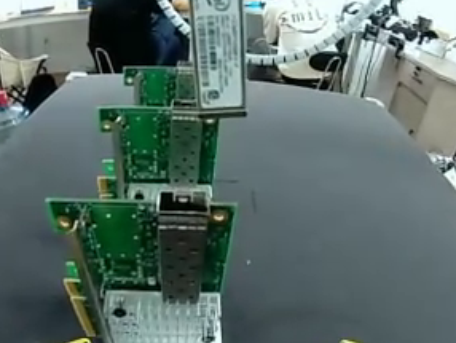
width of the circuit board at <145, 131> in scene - 53 millimetres
